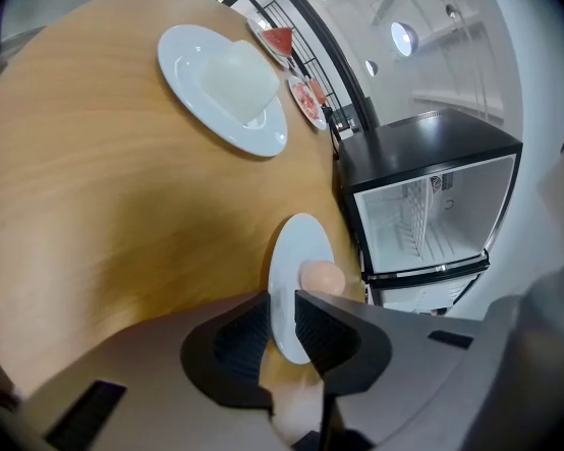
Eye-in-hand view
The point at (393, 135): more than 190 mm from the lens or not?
yes

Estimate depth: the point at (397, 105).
about 294.9 cm

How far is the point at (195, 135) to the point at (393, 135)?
about 50.1 cm

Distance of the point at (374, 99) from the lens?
about 347.9 cm

